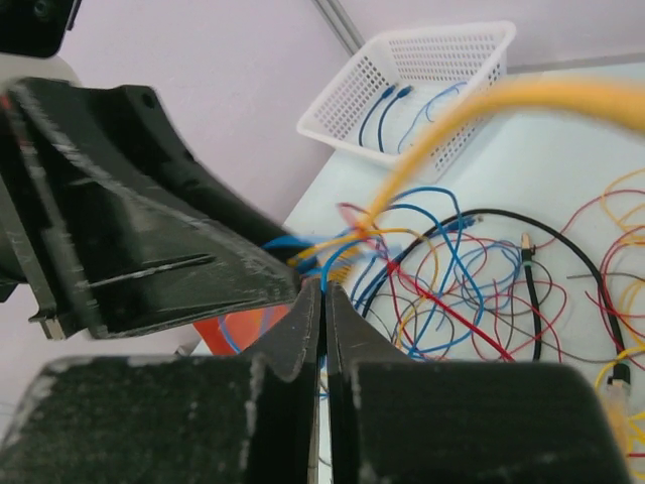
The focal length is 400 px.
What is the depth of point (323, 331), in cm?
10.2
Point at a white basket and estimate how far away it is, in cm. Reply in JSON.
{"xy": [428, 59], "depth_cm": 70.7}
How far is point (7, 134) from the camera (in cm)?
13.0
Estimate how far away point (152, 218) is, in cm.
14.3
